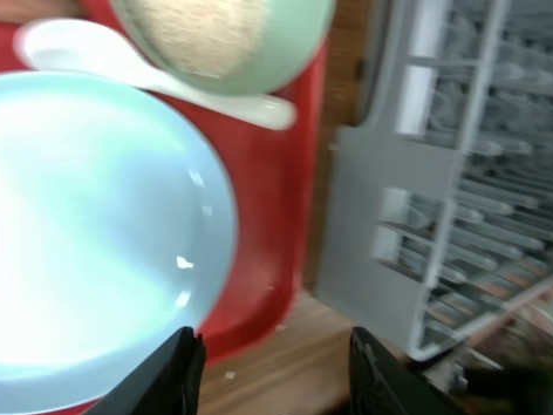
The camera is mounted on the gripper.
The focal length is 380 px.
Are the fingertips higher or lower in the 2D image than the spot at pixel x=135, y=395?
higher
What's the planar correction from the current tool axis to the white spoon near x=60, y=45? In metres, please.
0.096 metres to the left, 0.065 metres up
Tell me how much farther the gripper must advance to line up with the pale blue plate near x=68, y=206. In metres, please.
0.110 metres
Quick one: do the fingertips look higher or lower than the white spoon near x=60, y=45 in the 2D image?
lower
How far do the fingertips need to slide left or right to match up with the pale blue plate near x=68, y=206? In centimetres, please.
10.9 centimetres to the left
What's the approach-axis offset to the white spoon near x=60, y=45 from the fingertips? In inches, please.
4.4 inches
